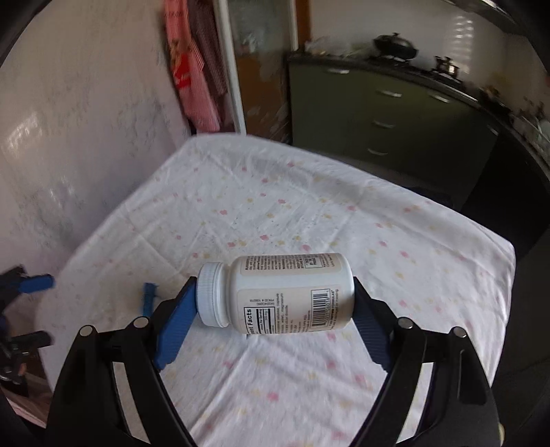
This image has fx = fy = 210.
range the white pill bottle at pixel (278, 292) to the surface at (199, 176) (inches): 11
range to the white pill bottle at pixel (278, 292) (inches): 4
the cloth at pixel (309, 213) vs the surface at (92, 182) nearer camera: cloth at pixel (309, 213)
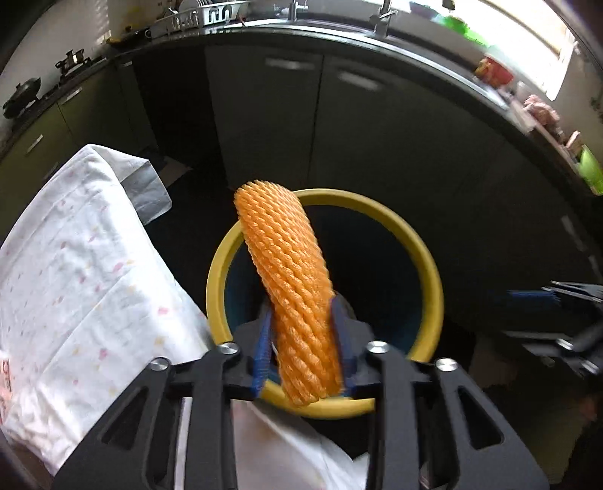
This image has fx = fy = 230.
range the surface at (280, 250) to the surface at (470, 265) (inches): 26
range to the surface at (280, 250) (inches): 5
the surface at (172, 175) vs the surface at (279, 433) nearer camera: surface at (279, 433)
